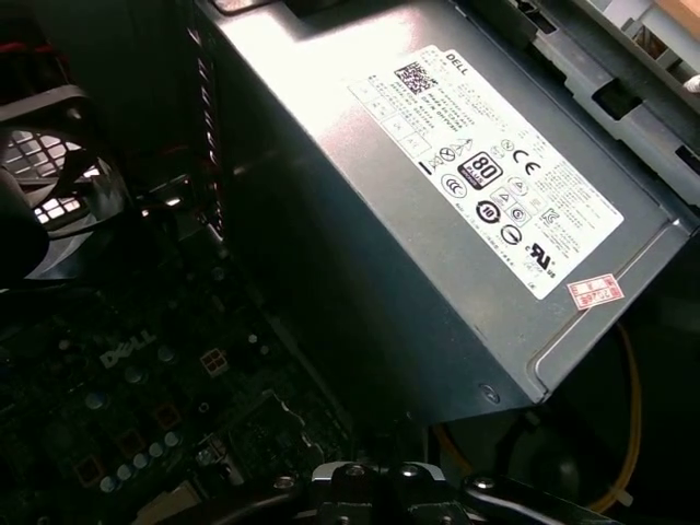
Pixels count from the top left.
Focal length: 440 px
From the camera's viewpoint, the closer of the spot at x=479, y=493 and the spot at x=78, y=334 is the spot at x=479, y=493.
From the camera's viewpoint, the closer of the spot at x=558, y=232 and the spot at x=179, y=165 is the spot at x=558, y=232.
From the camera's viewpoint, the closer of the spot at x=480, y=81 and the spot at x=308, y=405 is the spot at x=480, y=81.
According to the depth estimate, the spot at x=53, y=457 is nineteen centimetres from the camera.
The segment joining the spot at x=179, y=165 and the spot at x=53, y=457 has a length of fourteen centimetres.
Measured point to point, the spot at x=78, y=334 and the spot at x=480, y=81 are twenty-one centimetres apart.
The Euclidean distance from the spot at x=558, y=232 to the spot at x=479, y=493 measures seven centimetres.
